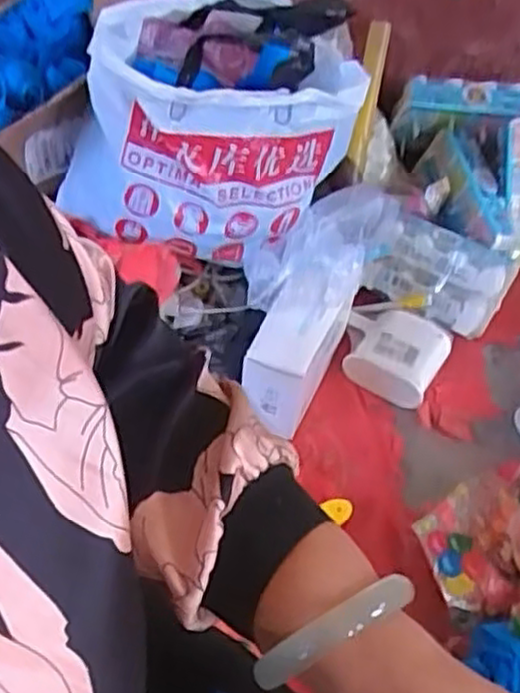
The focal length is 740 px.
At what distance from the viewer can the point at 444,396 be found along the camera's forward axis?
3.138 ft

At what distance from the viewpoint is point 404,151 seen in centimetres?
110.7

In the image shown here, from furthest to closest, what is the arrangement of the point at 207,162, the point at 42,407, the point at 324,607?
the point at 207,162
the point at 324,607
the point at 42,407

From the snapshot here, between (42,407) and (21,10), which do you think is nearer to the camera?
(42,407)

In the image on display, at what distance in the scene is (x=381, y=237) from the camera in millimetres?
903

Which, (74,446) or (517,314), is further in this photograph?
(517,314)

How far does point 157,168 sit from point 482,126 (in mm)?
472

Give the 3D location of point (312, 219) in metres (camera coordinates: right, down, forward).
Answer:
(0.056, -0.136, 0.876)

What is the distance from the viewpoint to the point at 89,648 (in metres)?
0.219

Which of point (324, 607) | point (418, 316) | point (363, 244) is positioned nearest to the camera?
point (324, 607)

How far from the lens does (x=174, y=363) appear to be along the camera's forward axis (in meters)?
0.333

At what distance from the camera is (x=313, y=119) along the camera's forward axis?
785 mm

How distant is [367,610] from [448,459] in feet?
2.171

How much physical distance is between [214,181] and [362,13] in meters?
0.368

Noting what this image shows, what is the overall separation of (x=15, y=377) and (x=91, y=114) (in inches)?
24.55

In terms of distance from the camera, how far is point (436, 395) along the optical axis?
3.133 feet

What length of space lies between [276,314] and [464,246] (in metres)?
0.279

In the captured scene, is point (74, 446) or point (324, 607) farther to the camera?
point (324, 607)

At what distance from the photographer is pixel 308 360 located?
0.824 meters

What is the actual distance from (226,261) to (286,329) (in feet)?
0.383

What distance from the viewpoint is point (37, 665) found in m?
0.203

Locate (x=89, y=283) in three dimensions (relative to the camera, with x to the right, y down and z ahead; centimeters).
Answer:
(-7.4, -2.6, 32.0)

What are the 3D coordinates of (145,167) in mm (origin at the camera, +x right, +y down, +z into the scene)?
(-121, -179, 797)
